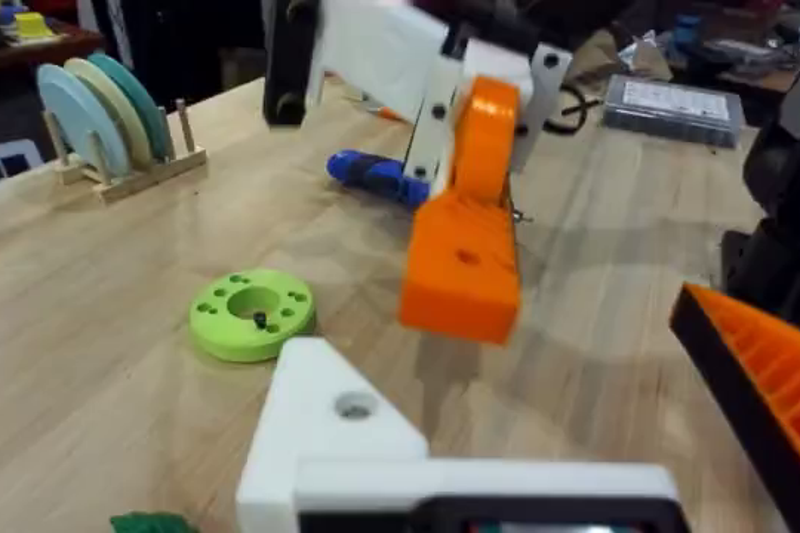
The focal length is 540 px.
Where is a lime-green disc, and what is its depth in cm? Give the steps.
Position in the image: (245, 324)
Edge pixels: (190, 316), (313, 316)
Size in the image = 313 − 190 = 123 px
True size ≈ 8.6 cm
Depth = focal length × true size ÷ size in the image = 540 × 8.6 ÷ 123 = 37.8 cm
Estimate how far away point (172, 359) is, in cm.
37.7
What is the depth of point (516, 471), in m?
0.10
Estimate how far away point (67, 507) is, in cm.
28.7
